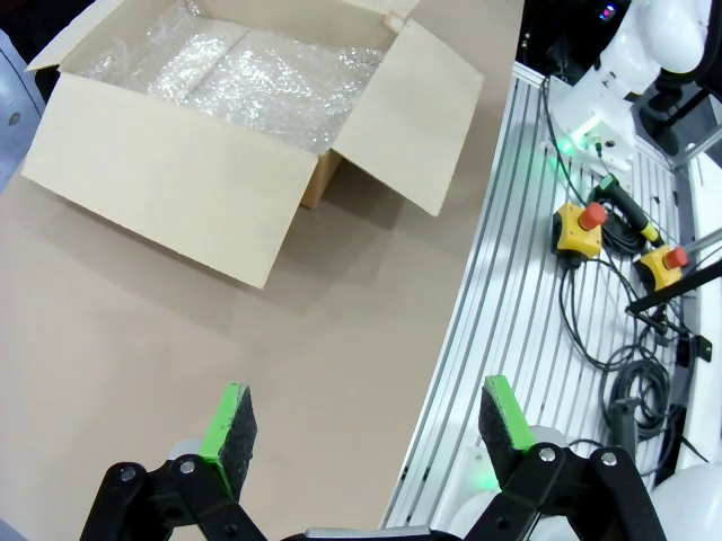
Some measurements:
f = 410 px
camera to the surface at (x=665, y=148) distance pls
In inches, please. 79.6 inches
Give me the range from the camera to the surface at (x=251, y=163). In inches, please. 13.8 inches
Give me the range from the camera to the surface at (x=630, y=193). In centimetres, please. 75.2 centimetres
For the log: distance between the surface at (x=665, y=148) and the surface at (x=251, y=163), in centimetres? 274.9 centimetres
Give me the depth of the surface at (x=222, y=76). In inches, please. 18.8 inches
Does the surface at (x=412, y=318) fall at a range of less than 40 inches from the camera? yes
